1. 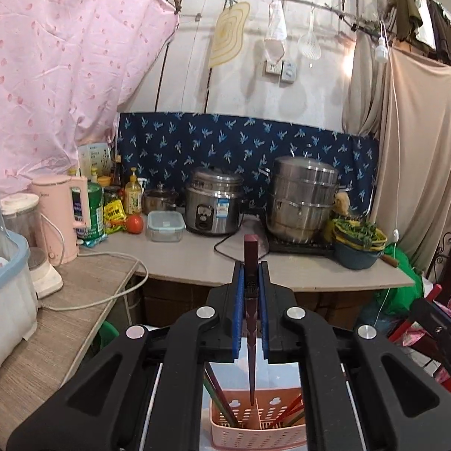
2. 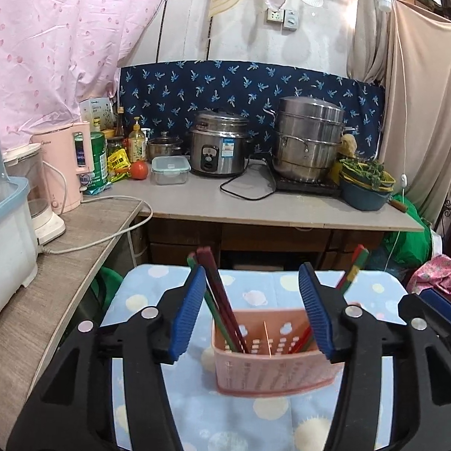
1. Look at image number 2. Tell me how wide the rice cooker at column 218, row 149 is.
0.233 m
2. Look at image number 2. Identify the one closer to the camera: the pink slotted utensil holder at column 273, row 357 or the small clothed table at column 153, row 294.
the pink slotted utensil holder
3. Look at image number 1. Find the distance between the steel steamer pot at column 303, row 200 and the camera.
0.844 m
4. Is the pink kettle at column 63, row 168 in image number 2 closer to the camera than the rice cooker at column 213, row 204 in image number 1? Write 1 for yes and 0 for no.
1
